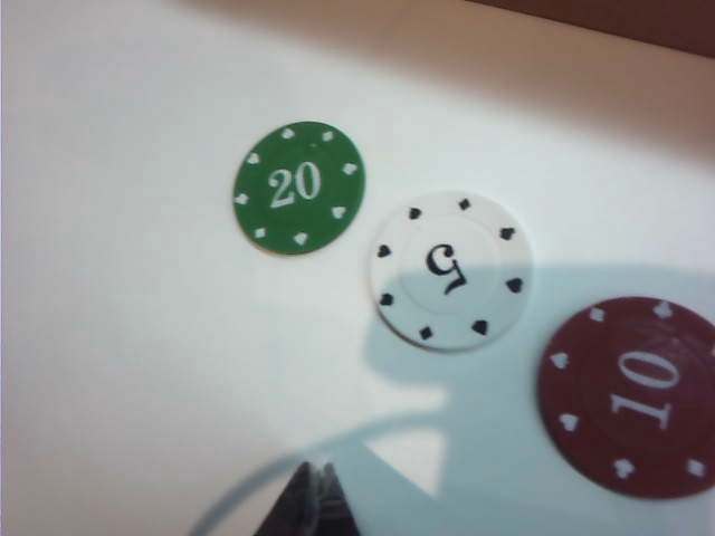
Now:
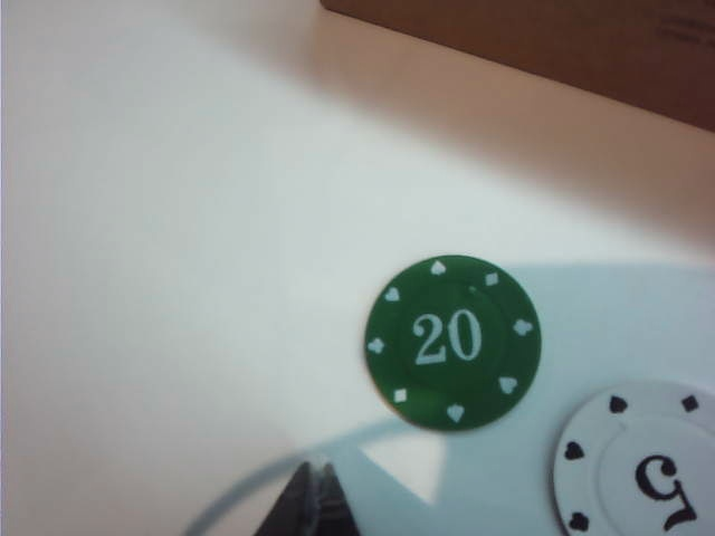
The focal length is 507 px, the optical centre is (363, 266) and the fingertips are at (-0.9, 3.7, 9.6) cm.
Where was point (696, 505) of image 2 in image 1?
[466, 274]
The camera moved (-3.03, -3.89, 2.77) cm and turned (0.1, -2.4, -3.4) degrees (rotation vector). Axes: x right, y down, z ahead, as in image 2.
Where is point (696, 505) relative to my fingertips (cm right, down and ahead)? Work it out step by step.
Same point in image 1: (466, 274)
Lens distortion: small
Without the rotation = (466, 274) rotated by (-0.1, 2.4, 3.4) degrees = (488, 282)
Parallax in y = 282 - 505 = -223 px
Pixels from centre = 282 - 266 = 16 px
Depth = (focal length · move down - pixels from centre · move ahead) / parallax = (507 · (-3.89) - 16 · 2.77) / (-223) = (-1972.23 - 44.32) / (-223) = -2016.55 / (-223) = 9.0 cm
Right of the camera = (x - centre x) · depth / focal length = (696 - 363) · 9.0 / 507 = 5.9 cm
Down from the camera = (y - centre y) · depth / focal length = (505 - 266) · 9.0 / 507 = 4.2 cm
From the fingertips = (right, down, depth) - fingertips = (5.9, 4.2, 9.0) - (-0.9, 3.7, 9.6) = (6.8, 0.5, -0.6) cm
Between the fingers? no
